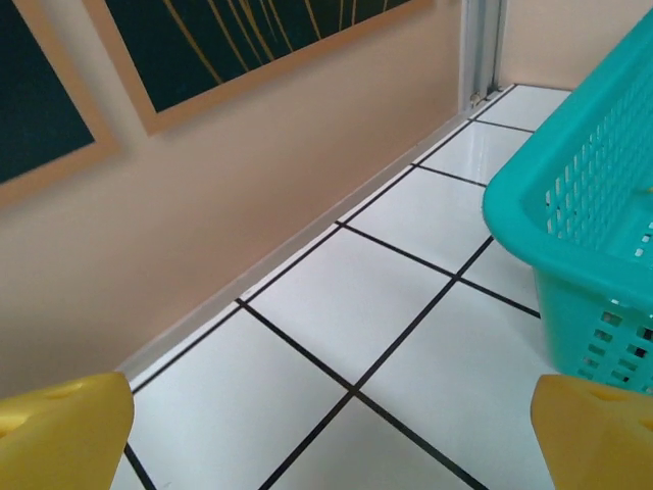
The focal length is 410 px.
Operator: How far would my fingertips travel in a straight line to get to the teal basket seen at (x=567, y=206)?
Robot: 154 millimeters
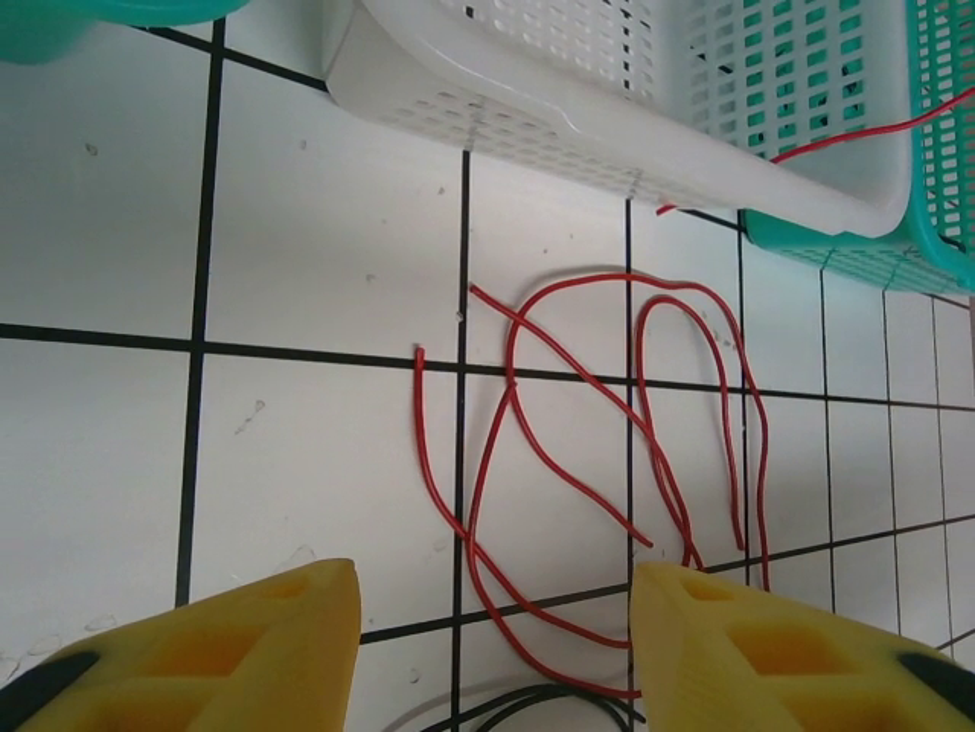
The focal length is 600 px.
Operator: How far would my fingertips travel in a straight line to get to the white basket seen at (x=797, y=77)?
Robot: 297 millimeters
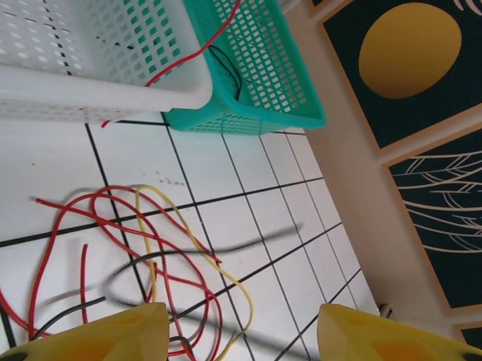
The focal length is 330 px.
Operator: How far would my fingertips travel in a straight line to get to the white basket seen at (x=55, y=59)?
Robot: 307 millimeters
